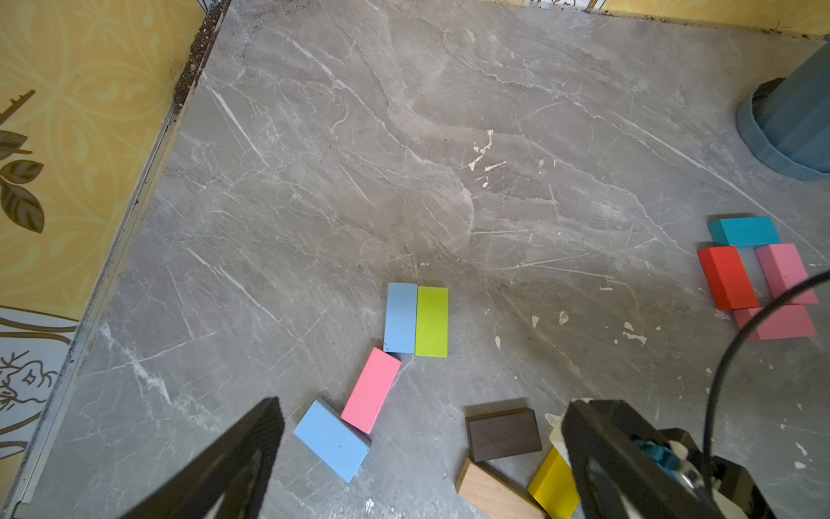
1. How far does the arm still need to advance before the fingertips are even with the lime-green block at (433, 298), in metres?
0.168
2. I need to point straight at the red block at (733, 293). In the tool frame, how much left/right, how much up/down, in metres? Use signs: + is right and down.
[0.322, 0.081]
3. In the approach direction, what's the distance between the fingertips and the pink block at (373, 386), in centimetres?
11.4
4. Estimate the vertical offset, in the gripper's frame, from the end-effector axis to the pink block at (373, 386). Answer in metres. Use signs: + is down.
0.126
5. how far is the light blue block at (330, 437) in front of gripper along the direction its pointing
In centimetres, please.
8.8
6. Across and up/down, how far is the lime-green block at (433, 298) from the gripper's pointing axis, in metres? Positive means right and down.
[0.016, 0.076]
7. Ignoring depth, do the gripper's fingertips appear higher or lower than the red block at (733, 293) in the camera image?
lower
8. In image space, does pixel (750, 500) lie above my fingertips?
no
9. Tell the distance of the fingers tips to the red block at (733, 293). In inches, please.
14.9
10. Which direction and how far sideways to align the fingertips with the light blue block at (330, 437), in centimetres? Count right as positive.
-7.3
